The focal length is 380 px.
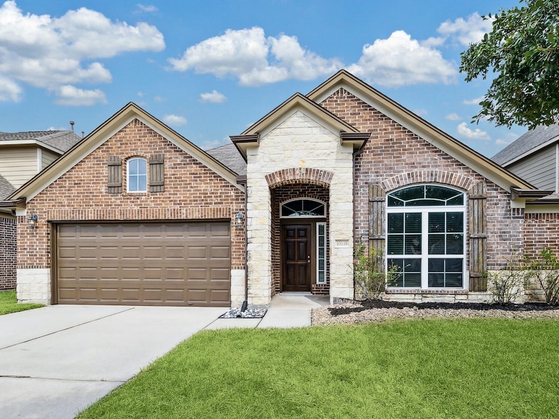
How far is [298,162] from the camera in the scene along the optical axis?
936 centimetres

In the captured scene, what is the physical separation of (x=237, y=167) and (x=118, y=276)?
506 centimetres

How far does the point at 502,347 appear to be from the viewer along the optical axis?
19.1 ft

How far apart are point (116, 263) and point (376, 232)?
703 centimetres

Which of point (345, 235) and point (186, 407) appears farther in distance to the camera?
point (345, 235)

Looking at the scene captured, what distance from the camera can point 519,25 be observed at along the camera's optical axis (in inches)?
272

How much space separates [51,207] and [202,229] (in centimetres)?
428

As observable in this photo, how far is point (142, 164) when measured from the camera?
1028 centimetres

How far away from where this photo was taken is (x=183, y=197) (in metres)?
10.1

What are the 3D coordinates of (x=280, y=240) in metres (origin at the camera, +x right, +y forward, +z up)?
(0.04, 11.47, -0.92)

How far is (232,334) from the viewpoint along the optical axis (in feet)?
22.2

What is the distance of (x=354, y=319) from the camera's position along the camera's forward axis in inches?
304

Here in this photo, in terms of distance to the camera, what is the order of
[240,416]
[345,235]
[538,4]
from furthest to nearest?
1. [345,235]
2. [538,4]
3. [240,416]

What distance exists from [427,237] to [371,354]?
4.89m

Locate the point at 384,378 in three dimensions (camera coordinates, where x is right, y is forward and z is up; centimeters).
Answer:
(124, 456, -201)

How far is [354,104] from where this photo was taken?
413 inches

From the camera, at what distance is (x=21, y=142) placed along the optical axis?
15.0 m

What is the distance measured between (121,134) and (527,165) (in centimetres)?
1594

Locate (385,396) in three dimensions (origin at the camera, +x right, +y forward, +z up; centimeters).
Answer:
(113, 409, -199)

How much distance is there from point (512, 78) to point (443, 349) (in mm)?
4723

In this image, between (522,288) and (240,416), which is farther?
(522,288)

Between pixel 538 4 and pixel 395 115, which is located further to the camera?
pixel 395 115

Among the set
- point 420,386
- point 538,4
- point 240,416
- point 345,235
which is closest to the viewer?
point 240,416
